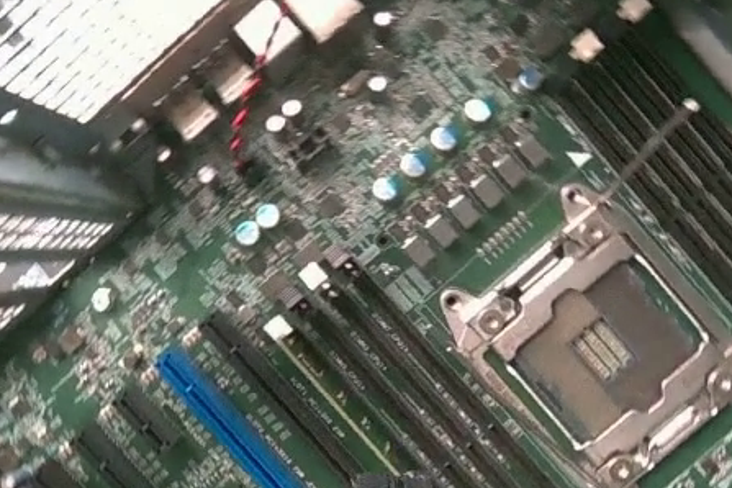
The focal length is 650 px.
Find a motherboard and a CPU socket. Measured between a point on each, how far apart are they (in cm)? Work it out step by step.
Motherboard: at (434, 266), depth ≈ 22.6 cm
CPU socket: at (606, 352), depth ≈ 22.5 cm
Offset in the image plane ≈ 6.7 cm
Depth offset = 22.6 − 22.5 = 0.1 cm
Straight-line distance = √(offset in the image plane² + depth offset²) = √(6.7² + 0.1²) = 6.7 cm
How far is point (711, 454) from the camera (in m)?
0.227
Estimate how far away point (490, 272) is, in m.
0.226
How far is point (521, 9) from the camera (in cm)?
22.2
